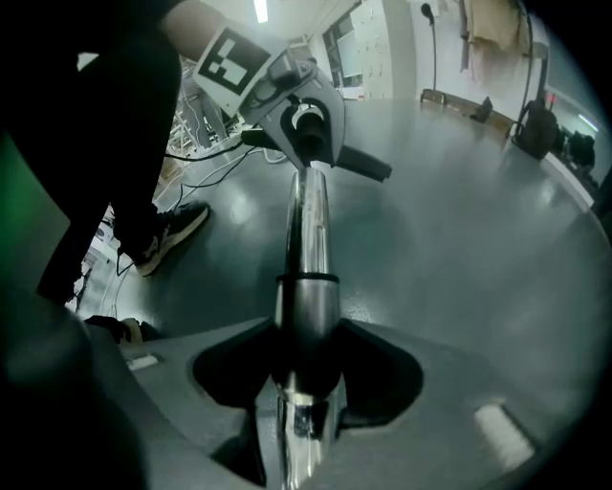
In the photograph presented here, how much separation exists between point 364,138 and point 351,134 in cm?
7.6

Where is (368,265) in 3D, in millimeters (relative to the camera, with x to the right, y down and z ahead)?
(84, 25, 189)

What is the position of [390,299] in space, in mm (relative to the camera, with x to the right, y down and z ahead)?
(102, 64, 159)

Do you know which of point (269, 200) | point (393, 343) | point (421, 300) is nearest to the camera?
point (393, 343)

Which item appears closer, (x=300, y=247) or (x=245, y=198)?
(x=300, y=247)

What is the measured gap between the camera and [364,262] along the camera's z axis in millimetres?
192

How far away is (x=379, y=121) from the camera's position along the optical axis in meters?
0.515

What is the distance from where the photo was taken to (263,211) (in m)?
0.312

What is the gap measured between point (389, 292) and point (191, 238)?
0.467m

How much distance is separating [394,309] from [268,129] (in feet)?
0.915

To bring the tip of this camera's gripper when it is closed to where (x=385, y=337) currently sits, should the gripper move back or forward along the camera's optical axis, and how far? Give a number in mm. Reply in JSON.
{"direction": "back", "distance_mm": 48}

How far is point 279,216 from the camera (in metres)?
0.287

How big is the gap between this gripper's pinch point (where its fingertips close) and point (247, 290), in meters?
0.142

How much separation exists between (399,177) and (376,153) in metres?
0.130

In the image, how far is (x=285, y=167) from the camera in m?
0.409

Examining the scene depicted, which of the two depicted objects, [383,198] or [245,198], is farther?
[245,198]

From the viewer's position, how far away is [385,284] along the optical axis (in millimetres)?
169

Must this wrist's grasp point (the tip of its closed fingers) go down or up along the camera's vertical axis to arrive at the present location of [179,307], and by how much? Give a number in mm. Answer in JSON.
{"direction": "down", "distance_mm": 73}

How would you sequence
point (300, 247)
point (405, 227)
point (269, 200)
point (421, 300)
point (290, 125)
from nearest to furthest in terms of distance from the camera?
1. point (300, 247)
2. point (421, 300)
3. point (290, 125)
4. point (405, 227)
5. point (269, 200)

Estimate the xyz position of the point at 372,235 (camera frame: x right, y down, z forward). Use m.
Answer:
(0.100, -0.018, 0.211)

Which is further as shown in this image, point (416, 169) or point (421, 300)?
point (416, 169)

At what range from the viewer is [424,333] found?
0.126 metres

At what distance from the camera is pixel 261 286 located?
0.214 metres

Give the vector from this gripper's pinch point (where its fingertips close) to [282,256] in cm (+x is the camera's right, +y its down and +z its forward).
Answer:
(-3.4, -3.9, 12.8)

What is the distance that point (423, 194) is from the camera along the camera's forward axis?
22.9 centimetres

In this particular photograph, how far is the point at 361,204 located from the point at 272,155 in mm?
427

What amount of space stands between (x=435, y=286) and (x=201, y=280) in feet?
1.297
